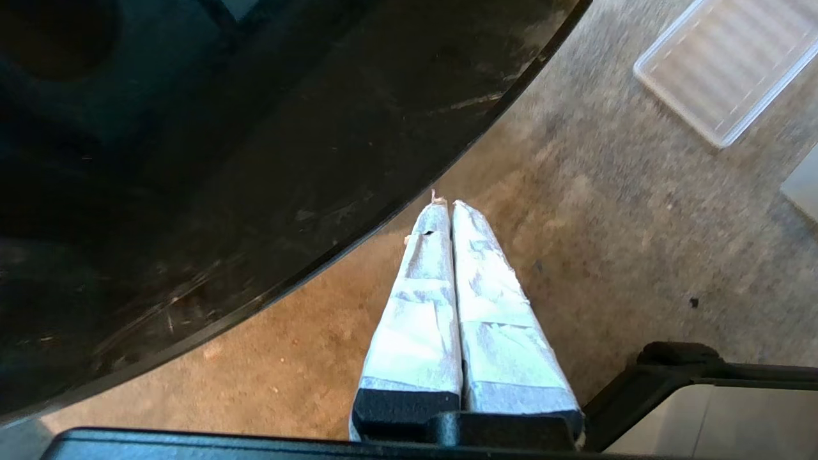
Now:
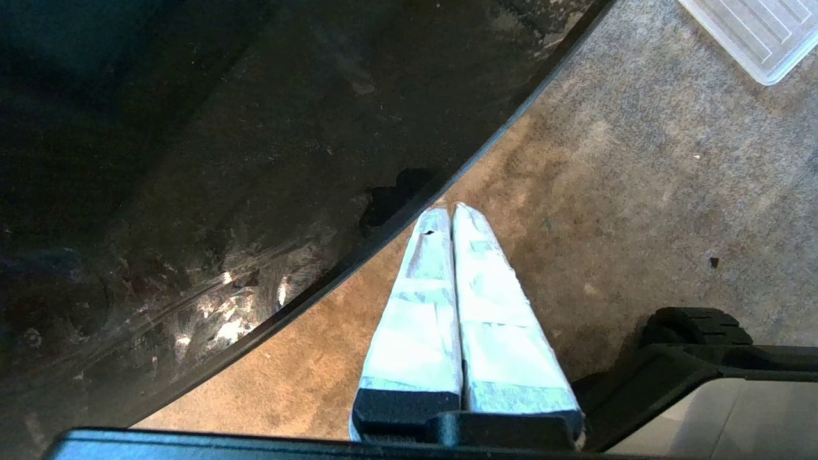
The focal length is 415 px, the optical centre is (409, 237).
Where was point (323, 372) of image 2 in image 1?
[328, 407]
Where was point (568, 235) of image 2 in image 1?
[558, 276]
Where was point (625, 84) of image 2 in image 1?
[601, 145]
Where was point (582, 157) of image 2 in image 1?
[567, 206]
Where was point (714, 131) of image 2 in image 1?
[681, 185]
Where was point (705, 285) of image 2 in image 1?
[689, 324]
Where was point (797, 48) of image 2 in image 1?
[743, 118]
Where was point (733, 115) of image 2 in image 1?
[697, 172]
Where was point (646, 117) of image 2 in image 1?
[621, 173]
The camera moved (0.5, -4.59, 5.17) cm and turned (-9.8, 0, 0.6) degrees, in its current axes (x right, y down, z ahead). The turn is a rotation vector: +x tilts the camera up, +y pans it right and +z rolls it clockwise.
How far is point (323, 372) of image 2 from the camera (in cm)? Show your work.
Same point in image 1: (328, 407)
Lens distortion: small
Without the rotation = (328, 407) rotated by (9.8, 0, -0.6) degrees = (334, 330)
Disparity in y = 330 − 372 = -42 px
Pixels from centre = 330 − 237 = 93 px
Depth = (focal length × move down − pixels from centre × move ahead) ÷ disparity = (415 × (-4.59) − 93 × 5.17) ÷ (-42) = (-1904.85 − 480.81) ÷ (-42) = -2385.66 ÷ (-42) = 56.8 cm
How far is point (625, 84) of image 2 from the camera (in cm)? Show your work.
Same point in image 1: (601, 145)
Lens distortion: small
Without the rotation = (601, 145) rotated by (9.8, 0, -0.6) degrees = (610, 65)
Disparity in y = 65 − 84 = -19 px
Pixels from centre = 65 − 237 = -172 px
Depth = (focal length × move down − pixels from centre × move ahead) ÷ disparity = (415 × (-4.59) − (-172) × 5.17) ÷ (-19) = (-1904.85 − (-889.24)) ÷ (-19) = -1015.61 ÷ (-19) = 53.5 cm
